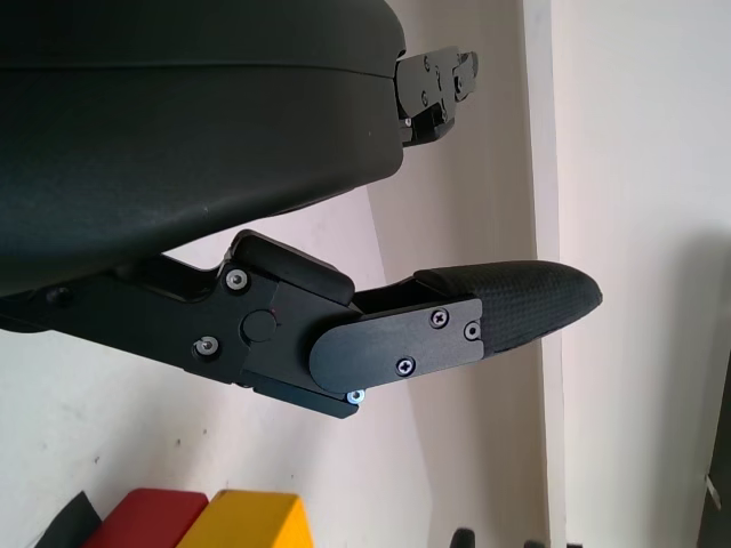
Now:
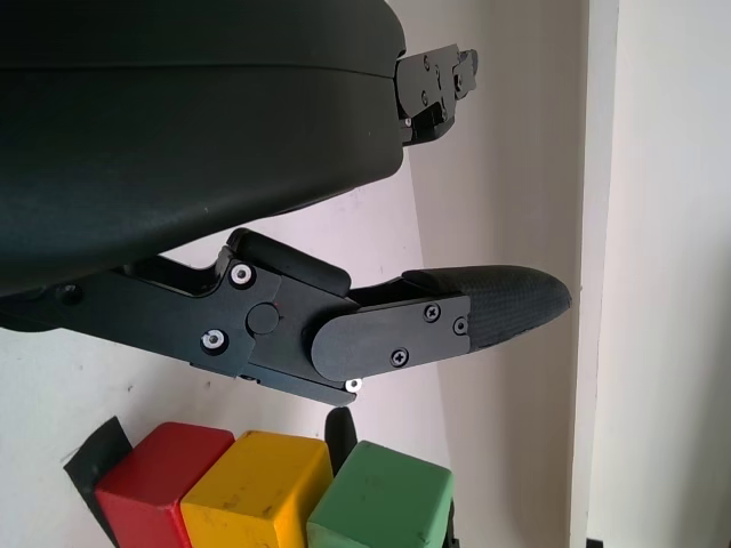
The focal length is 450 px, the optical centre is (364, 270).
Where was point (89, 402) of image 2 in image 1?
[54, 481]
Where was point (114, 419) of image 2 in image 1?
[82, 494]
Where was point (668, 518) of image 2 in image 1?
[640, 515]
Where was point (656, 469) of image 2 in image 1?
[624, 469]
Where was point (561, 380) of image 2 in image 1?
[527, 393]
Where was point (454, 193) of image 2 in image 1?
[408, 222]
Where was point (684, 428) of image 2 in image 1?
[645, 427]
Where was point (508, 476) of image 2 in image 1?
[487, 492]
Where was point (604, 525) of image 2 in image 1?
[583, 530]
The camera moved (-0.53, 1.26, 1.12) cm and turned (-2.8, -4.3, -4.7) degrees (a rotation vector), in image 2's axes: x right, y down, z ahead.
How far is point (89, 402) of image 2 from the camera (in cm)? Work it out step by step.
Same point in image 1: (54, 481)
Lens distortion: small
With the camera's turn undone = (54, 481) rotated by (2.8, 4.3, 4.7) degrees = (93, 423)
Parallax in y = 423 - 402 = 21 px
Pixels from centre = 423 - 270 = 153 px
Depth = (focal length * move down - pixels from centre * move ahead) / parallax = (450 * 1.26 - 153 * 1.12) / 21 = (567 - 171.36) / 21 = 395.64 / 21 = 18.8 cm
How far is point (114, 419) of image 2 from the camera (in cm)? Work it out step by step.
Same point in image 1: (82, 494)
Lens distortion: small
With the camera's turn undone = (82, 494) rotated by (2.8, 4.3, 4.7) degrees = (117, 438)
Parallax in y = 438 - 419 = 19 px
Pixels from centre = 438 - 270 = 168 px
Depth = (focal length * move down - pixels from centre * move ahead) / parallax = (450 * 1.26 - 168 * 1.12) / 19 = (567 - 188.16) / 19 = 378.84 / 19 = 19.9 cm
